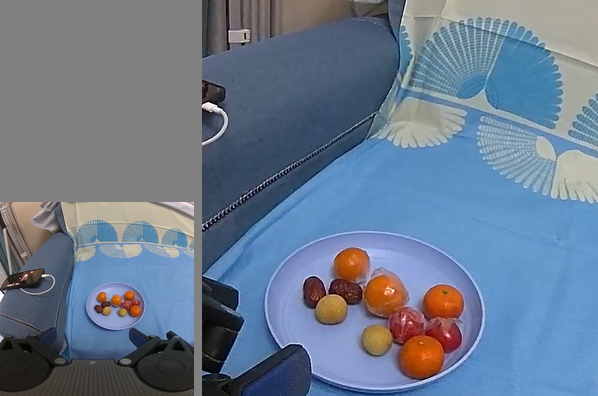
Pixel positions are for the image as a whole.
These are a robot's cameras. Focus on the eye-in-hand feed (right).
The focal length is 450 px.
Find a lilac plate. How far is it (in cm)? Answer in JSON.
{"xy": [341, 372], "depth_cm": 35.3}
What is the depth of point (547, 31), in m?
0.68
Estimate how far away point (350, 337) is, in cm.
38.5
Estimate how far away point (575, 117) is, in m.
0.72
